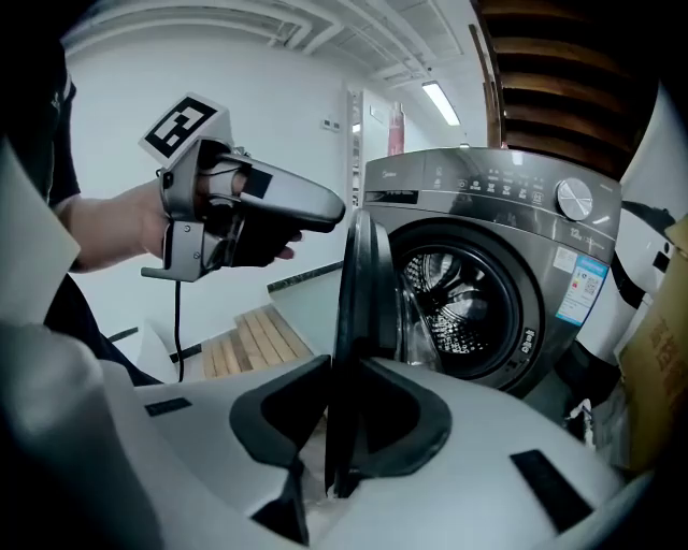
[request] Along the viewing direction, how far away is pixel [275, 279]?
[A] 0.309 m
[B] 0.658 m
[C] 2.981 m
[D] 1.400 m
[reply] [D] 1.400 m
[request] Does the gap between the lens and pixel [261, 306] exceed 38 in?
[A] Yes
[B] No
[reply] [A] Yes
